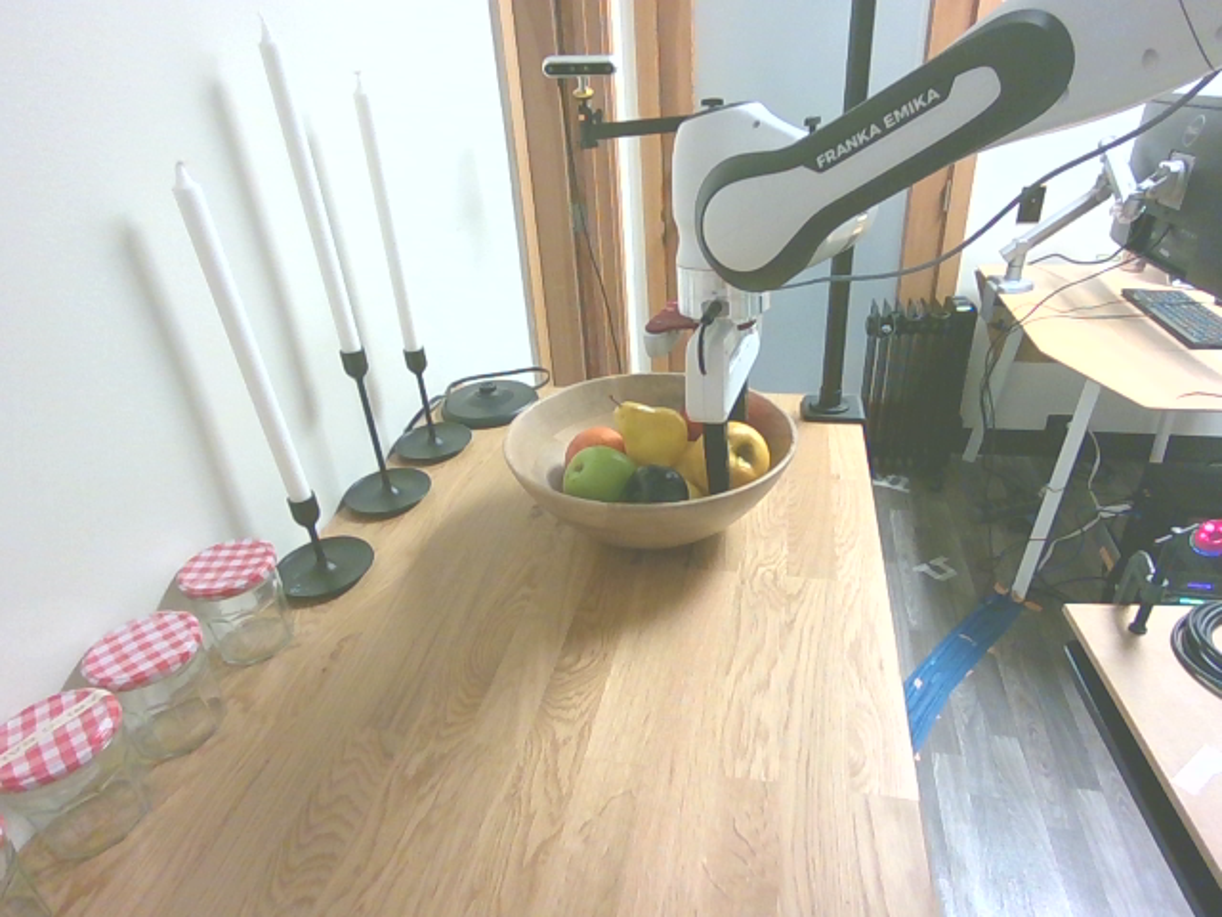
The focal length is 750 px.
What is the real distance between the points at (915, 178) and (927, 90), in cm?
5.0
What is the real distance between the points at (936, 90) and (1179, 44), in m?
0.12
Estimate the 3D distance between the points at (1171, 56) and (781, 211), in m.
0.22
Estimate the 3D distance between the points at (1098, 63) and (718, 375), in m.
0.32
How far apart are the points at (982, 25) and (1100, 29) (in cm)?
6.0
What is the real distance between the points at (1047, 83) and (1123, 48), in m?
0.04
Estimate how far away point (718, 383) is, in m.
0.65
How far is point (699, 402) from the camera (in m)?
0.66
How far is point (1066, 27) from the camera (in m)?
0.42
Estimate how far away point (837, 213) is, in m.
0.50
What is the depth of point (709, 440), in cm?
71.8
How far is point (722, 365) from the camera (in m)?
0.64
